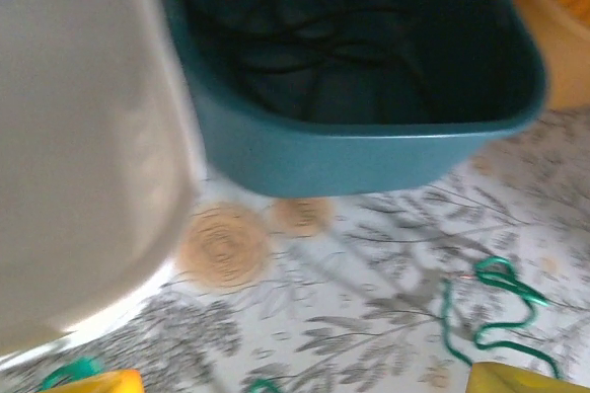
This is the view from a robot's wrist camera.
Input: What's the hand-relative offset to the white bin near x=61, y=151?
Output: Left: 10.6 centimetres, up: 3.3 centimetres, forward: 10.3 centimetres
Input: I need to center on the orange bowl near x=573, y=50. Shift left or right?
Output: Right
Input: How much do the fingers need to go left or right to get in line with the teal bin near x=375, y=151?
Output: Right: 2.6 centimetres
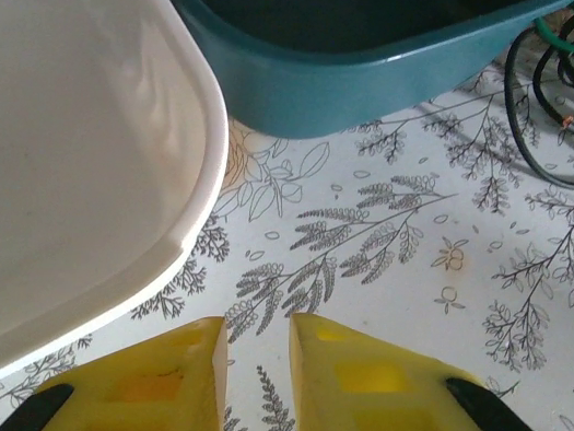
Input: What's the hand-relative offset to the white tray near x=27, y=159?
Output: Left: 9.4 centimetres, up: 0.4 centimetres, forward: 9.1 centimetres
